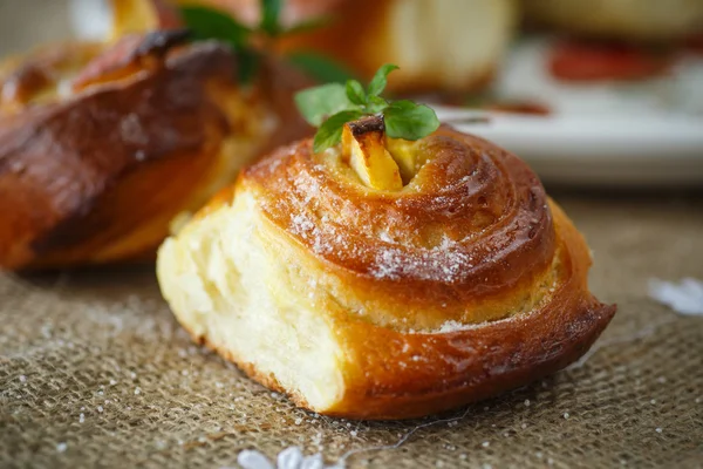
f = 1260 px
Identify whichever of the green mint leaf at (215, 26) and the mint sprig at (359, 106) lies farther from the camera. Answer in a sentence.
The green mint leaf is farther.

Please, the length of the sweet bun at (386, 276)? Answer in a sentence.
It measures roughly 8.9 cm.

